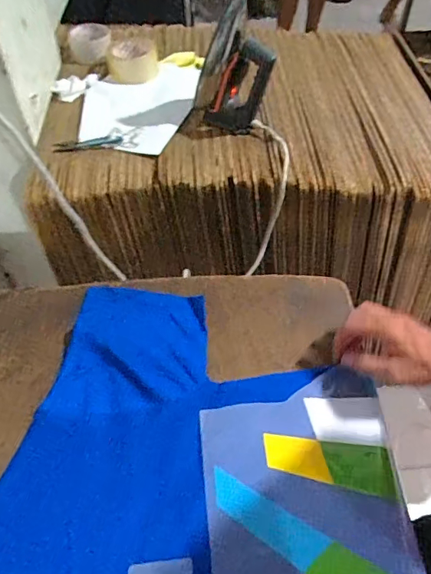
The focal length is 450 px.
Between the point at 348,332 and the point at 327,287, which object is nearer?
the point at 348,332

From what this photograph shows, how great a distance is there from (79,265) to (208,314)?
0.35 meters

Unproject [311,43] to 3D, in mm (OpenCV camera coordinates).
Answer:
(224, -567, 1038)

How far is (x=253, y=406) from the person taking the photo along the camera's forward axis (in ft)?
1.78

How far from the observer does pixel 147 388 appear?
555 millimetres

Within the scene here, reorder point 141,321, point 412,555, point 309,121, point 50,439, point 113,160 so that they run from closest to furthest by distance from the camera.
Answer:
point 412,555 < point 50,439 < point 141,321 < point 113,160 < point 309,121

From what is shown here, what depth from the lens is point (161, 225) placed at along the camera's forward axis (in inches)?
32.27

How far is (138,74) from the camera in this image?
0.96m

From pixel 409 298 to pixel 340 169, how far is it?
39.7 centimetres

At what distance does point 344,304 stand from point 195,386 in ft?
0.79

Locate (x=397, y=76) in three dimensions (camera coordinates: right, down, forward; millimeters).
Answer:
(409, -473, 995)

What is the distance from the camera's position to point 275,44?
1.08m

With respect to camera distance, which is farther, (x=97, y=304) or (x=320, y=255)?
(x=320, y=255)

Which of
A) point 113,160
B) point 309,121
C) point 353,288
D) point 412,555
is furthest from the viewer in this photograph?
point 353,288

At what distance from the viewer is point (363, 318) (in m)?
0.55

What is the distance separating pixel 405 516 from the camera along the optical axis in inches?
18.09

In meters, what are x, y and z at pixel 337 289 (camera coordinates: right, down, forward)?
(0.176, 0.004, 0.647)

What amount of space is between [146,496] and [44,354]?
0.771 ft

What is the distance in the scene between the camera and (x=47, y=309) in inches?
25.18

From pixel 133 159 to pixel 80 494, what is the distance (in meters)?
0.53

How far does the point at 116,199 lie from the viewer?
2.453 feet

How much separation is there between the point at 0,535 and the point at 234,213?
1.889ft
